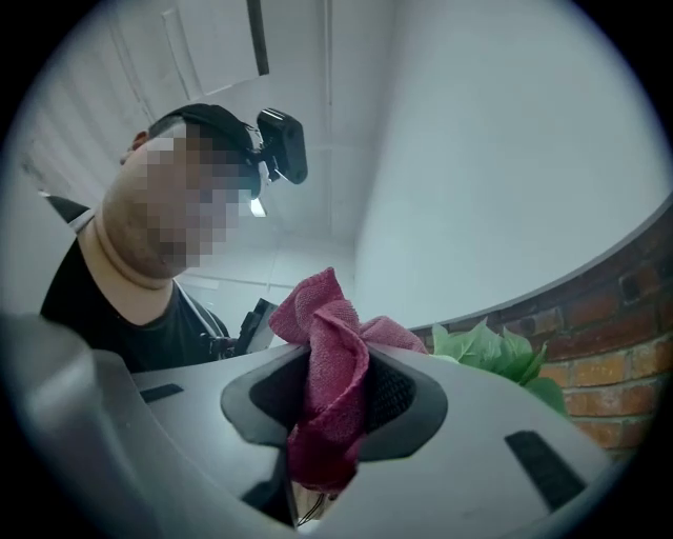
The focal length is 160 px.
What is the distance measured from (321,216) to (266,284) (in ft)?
5.02

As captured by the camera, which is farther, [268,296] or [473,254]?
[268,296]

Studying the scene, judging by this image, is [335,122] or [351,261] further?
[351,261]

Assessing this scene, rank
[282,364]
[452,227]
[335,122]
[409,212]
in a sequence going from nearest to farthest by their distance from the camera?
[282,364]
[452,227]
[409,212]
[335,122]

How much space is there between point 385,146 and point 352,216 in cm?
137.1

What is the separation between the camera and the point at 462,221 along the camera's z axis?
35.0 cm

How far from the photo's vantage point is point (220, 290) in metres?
2.70

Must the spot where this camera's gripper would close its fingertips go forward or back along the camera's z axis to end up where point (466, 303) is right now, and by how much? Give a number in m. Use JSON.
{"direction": "forward", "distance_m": 0.212}

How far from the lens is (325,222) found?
2652mm

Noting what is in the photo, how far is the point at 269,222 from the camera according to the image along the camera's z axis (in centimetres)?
281.4

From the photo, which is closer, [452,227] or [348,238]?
[452,227]

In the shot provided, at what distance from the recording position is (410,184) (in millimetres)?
672

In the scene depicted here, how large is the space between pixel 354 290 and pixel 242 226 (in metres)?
2.84

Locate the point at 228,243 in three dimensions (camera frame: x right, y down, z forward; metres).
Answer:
(-2.336, -0.501, 3.110)

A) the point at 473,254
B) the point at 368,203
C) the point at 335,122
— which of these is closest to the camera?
the point at 473,254

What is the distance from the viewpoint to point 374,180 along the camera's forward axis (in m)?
1.45

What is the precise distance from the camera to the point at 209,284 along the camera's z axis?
2750 millimetres

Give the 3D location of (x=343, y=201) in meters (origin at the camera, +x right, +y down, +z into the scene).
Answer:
(0.117, -0.927, 2.180)

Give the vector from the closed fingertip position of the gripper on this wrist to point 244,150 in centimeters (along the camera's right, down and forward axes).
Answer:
(-9.7, -18.7, 3.8)

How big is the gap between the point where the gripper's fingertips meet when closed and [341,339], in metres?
0.02

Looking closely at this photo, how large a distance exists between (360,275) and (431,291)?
1646 millimetres

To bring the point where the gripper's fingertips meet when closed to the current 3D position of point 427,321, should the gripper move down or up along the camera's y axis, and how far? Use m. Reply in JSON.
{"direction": "down", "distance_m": 0.138}

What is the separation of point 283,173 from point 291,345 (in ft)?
0.63

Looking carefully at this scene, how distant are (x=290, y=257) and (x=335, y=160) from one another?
184.9cm

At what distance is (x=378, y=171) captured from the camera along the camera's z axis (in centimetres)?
131.0

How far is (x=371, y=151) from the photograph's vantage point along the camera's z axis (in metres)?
1.47

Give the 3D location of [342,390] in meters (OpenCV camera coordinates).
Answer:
(0.004, 0.068, 0.075)
